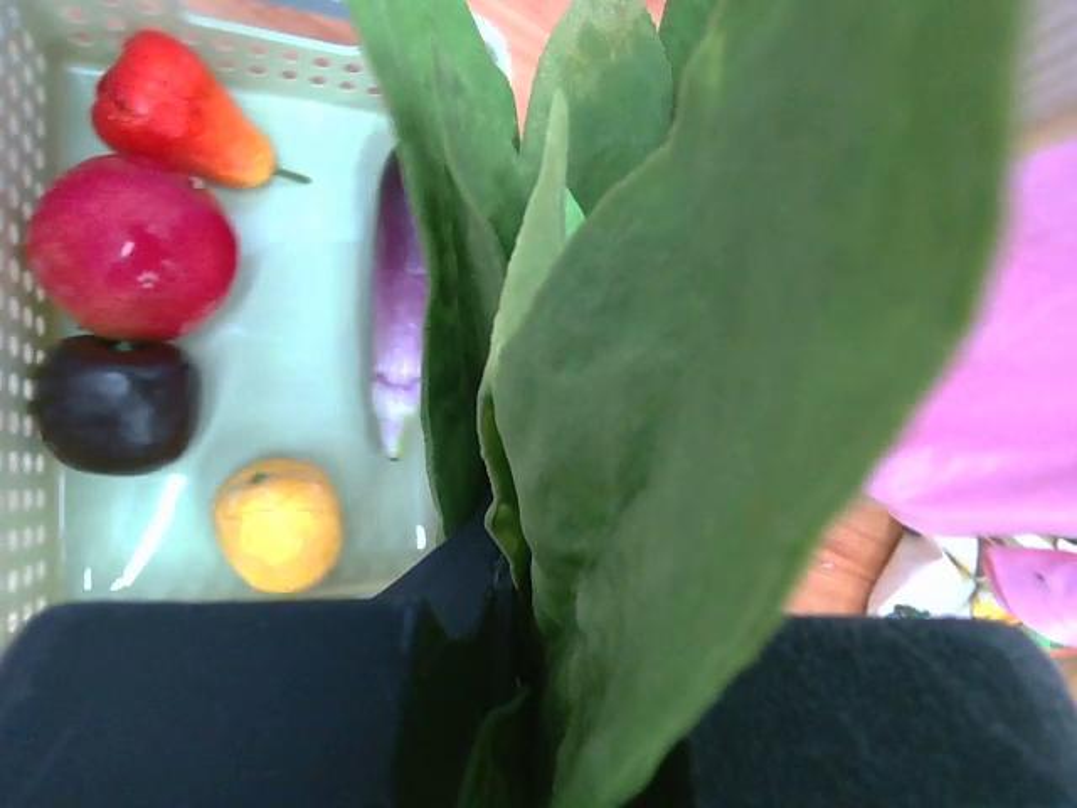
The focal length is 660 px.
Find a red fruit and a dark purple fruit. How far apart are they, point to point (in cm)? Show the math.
Red fruit: at (132, 248), depth ~ 25.4 cm
Dark purple fruit: at (113, 404), depth ~ 26.1 cm
Gap in the image plane ~ 6.2 cm
Depth gap = 26.1 - 25.4 = 0.7 cm
Total distance = sqrt(gap in the image plane**2 + depth gap**2) = sqrt(6.2**2 + 0.7**2) = 6.2 cm
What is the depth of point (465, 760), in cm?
4.9
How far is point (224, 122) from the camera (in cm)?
30.5
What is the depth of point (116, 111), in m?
0.280
